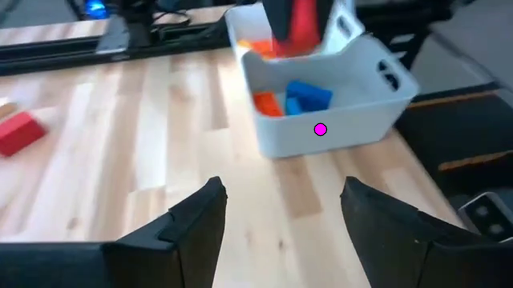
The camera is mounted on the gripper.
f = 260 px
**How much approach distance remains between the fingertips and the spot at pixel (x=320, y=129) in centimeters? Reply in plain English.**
Along where the gripper points, the separation between its tips and the spot at pixel (x=320, y=129) is 19.6 cm.

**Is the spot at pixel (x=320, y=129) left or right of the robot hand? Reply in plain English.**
Relative to my fingers, the spot at pixel (x=320, y=129) is on my right.

